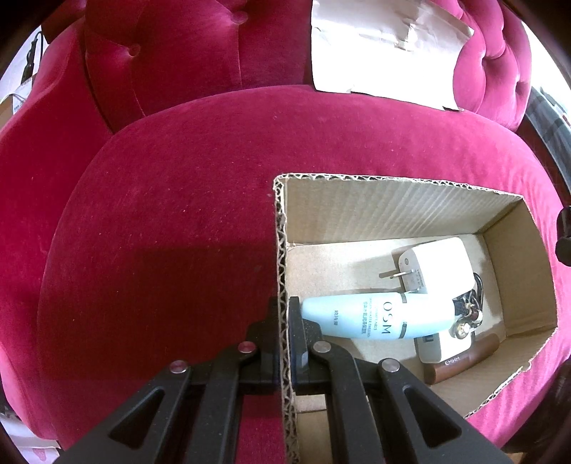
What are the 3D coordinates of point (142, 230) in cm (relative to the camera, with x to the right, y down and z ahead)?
(-16.1, -1.7, 21.9)

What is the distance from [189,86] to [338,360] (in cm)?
49.6

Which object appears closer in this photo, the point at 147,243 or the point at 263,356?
the point at 263,356

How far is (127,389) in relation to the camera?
0.143 metres

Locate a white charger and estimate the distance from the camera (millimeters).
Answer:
[432,266], 148 millimeters

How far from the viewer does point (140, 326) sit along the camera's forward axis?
0.172m

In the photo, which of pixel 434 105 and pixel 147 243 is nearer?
pixel 147 243

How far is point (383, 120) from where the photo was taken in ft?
0.905

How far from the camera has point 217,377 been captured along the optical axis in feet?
0.212

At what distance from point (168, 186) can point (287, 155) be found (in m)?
0.152

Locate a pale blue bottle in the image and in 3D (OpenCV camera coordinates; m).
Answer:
(371, 316), at (0.058, 0.045, 0.127)

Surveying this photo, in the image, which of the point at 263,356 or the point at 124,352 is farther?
the point at 124,352

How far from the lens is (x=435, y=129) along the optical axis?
267 mm

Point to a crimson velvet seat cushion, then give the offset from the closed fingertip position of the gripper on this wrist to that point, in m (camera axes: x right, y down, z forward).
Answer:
(171, 200), offset (-0.128, -0.087, 0.102)

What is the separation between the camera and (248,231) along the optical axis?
208mm

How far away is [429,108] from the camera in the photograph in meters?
0.303

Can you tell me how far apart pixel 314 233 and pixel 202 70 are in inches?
15.49

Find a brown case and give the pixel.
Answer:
(464, 361)

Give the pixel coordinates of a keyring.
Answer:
(468,311)

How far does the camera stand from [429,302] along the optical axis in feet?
0.403

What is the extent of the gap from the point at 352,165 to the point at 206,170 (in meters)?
0.175

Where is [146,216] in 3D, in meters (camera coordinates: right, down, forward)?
(-0.160, -0.034, 0.227)

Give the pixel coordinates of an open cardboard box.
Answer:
[393, 211]
